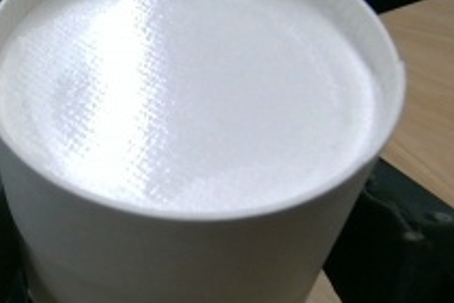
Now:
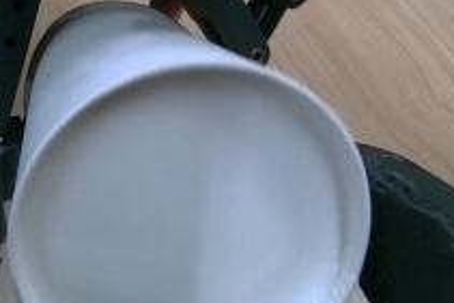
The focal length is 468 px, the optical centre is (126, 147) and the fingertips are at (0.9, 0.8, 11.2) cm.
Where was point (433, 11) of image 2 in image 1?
[448, 170]
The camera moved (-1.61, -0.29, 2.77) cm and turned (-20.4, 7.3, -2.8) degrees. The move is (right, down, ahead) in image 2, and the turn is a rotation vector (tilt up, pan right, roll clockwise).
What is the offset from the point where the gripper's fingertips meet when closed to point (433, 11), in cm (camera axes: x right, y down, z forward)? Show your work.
In image 1: (448, 170)
Lens distortion: small
Without the rotation = (448, 170) rotated by (20.4, -7.3, 2.8) degrees = (380, 18)
Disparity in x = 380 − 433 = -53 px
Pixels from centre = 380 − 126 = 254 px
Depth = (focal length × move right − pixels from centre × move ahead) / disparity = (468 × (-1.61) − 254 × 2.77) / (-53) = (-753.48 − 703.58) / (-53) = -1457.06 / (-53) = 27.5 cm
Right of the camera ≈ 18.2 cm
Down from the camera ≈ -8.1 cm
Offset = (right, down, depth) − fingertips = (18.2, -8.1, 27.5) − (0.9, 0.8, 11.2) = (17.3, -8.9, 16.3) cm
Is that point where the fingertips would close? no
